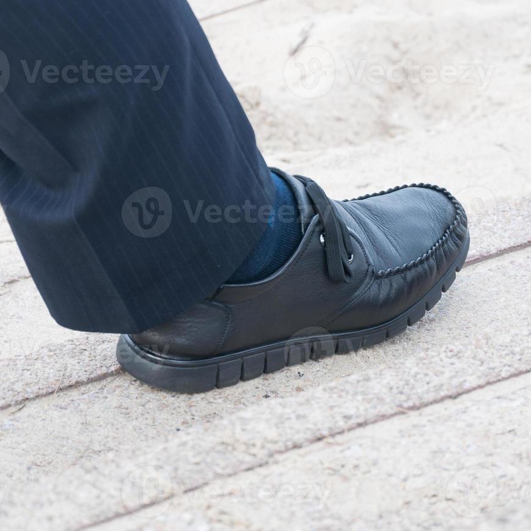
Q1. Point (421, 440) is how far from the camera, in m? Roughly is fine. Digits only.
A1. 0.79

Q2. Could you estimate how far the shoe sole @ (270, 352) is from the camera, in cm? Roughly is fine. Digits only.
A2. 88

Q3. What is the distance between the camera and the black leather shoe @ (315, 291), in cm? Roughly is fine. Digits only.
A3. 87

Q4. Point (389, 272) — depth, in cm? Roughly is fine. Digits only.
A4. 90

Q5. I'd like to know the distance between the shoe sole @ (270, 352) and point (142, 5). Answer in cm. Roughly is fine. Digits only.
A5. 27

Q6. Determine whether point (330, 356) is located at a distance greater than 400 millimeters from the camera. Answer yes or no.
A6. Yes

